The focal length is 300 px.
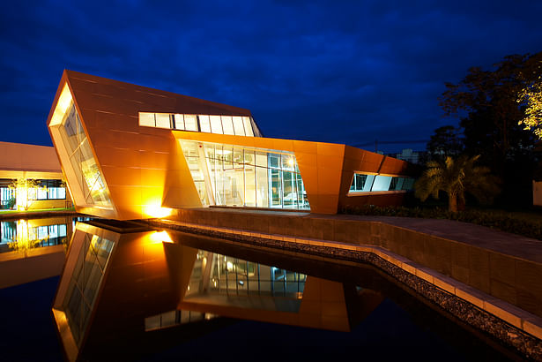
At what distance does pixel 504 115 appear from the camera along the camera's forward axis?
23266 millimetres

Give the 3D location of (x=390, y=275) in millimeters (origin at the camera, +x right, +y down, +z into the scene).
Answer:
(3680, 2909, 9133)

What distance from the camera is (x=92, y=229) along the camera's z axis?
2128cm

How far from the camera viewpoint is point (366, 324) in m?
6.40

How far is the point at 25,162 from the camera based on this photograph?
37.3 m

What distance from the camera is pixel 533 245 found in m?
7.22

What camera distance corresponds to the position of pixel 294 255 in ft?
39.5

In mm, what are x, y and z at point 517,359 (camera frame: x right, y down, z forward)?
(3934, 2845, 4742)

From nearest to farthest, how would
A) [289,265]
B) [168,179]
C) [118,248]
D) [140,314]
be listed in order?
1. [140,314]
2. [289,265]
3. [118,248]
4. [168,179]

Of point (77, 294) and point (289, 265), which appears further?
point (289, 265)

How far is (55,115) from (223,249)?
21.3m

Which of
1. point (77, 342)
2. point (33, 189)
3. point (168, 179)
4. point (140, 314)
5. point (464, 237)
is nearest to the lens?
point (77, 342)

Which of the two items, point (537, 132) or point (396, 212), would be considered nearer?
point (537, 132)

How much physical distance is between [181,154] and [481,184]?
19.6 m

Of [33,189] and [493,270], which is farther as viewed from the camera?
[33,189]

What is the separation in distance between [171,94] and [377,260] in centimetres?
2058

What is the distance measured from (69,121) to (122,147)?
8248 millimetres

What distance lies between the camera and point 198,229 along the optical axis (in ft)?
58.5

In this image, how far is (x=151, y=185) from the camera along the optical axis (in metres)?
21.1

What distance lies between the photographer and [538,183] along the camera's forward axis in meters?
21.2

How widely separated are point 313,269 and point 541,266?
20.0 feet

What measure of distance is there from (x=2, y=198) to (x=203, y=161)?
3305 centimetres

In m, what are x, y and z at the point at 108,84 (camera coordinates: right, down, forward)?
(-11.27, -6.71, 20.67)
